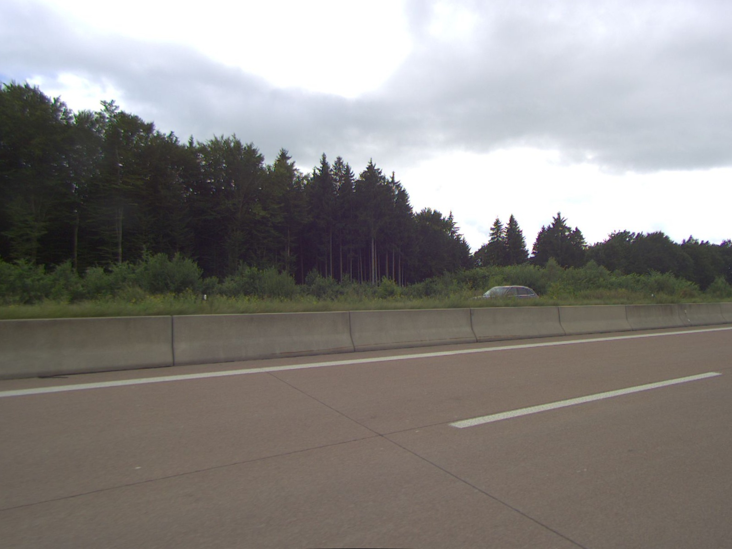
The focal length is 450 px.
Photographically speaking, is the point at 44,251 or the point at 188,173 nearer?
the point at 44,251

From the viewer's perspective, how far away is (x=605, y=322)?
14.3 meters

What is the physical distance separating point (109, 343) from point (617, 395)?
762cm

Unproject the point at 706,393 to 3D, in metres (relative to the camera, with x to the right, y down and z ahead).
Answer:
(4.59, 1.54, 6.10)

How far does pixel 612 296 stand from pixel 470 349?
8.53m

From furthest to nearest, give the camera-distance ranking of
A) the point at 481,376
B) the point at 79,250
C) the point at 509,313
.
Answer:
the point at 79,250 > the point at 509,313 > the point at 481,376

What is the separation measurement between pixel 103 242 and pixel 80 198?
26.8ft

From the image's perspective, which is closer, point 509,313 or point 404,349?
point 404,349

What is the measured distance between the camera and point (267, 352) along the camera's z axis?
8.39 metres

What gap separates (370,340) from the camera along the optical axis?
31.7 ft

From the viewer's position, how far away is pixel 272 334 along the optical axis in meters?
8.61

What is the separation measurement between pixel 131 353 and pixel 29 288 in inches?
1435

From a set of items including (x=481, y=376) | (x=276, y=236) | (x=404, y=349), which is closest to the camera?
(x=481, y=376)

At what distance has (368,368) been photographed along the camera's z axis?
7.28m

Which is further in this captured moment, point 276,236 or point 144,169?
point 276,236

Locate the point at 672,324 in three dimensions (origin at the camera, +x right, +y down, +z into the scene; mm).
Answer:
(10649, 1668, 15727)

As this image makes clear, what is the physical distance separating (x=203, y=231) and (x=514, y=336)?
6387 centimetres

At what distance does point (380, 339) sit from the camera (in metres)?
9.77

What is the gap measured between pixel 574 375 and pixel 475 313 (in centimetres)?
453

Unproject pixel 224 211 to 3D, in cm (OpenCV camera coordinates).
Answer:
(-2059, -883, 6542)

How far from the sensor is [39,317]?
6745mm

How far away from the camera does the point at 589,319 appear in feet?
45.8

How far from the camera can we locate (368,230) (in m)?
78.0
